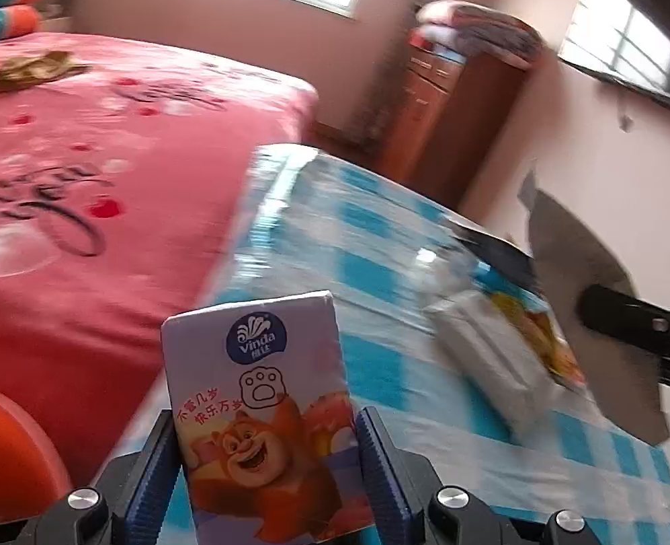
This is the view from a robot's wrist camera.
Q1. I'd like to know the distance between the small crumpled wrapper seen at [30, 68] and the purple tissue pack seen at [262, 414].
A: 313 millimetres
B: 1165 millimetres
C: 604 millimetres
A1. B

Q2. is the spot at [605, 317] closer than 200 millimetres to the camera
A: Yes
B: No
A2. A

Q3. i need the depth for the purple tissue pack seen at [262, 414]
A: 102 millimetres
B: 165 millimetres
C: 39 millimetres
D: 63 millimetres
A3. A

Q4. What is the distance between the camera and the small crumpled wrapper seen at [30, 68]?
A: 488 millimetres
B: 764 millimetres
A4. B

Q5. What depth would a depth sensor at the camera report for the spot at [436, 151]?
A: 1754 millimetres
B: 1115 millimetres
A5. A

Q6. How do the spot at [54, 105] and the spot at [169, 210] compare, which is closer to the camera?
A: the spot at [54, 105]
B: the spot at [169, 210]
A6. B

